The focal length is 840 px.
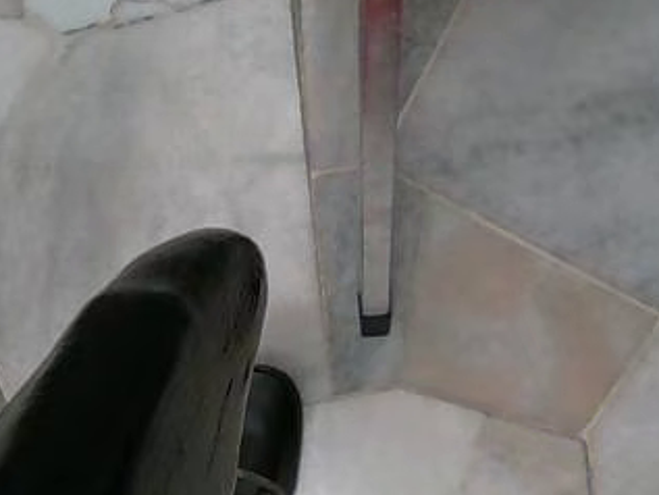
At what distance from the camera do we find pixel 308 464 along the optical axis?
64.0 centimetres

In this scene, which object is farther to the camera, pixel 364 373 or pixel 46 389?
pixel 364 373

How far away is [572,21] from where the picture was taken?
0.628 metres

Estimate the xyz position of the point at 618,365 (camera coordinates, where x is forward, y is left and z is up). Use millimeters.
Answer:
(633, -222, -90)

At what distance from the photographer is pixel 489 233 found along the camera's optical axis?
63.2 cm

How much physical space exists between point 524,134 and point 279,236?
20.0 cm

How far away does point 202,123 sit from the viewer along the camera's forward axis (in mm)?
635

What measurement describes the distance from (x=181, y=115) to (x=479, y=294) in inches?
10.21

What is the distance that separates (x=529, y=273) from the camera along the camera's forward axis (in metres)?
0.632

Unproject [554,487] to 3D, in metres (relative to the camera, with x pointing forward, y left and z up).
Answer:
(0.637, -0.173, -0.185)

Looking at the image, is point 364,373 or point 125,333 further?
point 364,373

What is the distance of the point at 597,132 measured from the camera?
2.064ft

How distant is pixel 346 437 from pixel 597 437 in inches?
7.61

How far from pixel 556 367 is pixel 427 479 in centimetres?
13.0

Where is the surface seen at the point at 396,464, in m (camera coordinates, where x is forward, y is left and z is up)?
(0.638, -0.051, -0.165)

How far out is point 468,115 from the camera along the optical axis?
630 mm

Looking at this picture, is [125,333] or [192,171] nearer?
[125,333]

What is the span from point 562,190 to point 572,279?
2.70 inches

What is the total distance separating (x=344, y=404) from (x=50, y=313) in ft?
0.752

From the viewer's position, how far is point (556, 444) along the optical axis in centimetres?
63.5

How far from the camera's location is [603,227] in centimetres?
63.0
